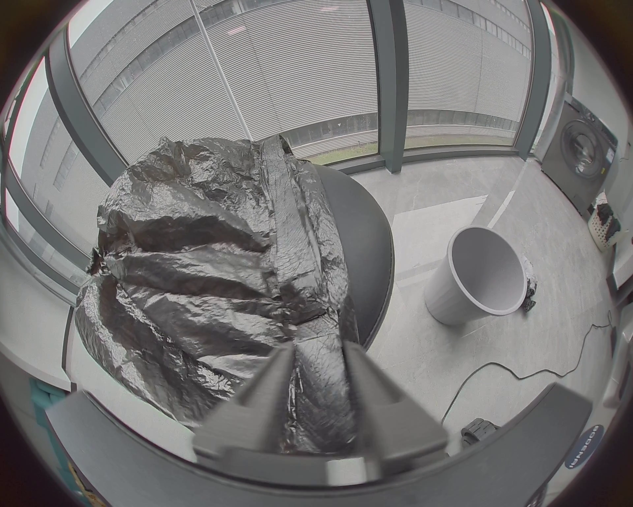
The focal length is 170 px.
- depth at the point at (281, 101): 23.9 in
- farthest of the point at (373, 111) and the point at (233, 152): the point at (373, 111)
- range to the point at (208, 172): 5.1 in
- the point at (430, 326) depth from viewpoint: 17.6 in
- the point at (387, 350) depth: 17.5 in
